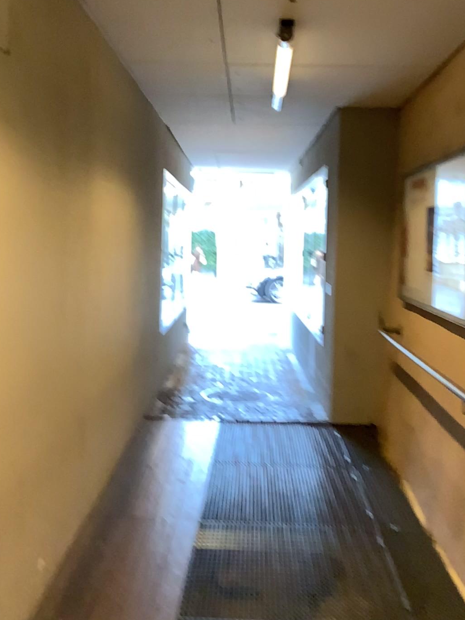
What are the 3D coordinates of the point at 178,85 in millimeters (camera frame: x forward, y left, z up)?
(4876, 373, 1544)

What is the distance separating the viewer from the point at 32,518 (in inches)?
111

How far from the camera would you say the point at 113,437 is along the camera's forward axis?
183 inches

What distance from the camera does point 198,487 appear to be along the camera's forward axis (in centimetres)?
439

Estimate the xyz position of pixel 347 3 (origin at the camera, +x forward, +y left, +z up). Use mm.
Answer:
(3090, -506, 1346)

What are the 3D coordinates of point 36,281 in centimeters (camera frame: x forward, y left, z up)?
(278, 75, 11)

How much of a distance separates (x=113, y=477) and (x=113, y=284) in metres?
1.18

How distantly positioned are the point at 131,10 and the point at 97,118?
26.5 inches

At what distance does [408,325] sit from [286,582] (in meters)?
2.15

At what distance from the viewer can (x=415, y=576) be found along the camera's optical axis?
336cm

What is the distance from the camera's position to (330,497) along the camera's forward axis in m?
4.31

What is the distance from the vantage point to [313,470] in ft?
15.7

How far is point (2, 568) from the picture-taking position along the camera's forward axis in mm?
2484

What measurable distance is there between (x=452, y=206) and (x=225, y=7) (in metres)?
1.56

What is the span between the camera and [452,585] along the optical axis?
3.28 metres

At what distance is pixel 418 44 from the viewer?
3748 mm

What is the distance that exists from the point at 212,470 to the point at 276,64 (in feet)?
8.37

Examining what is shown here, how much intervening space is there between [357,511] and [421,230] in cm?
176
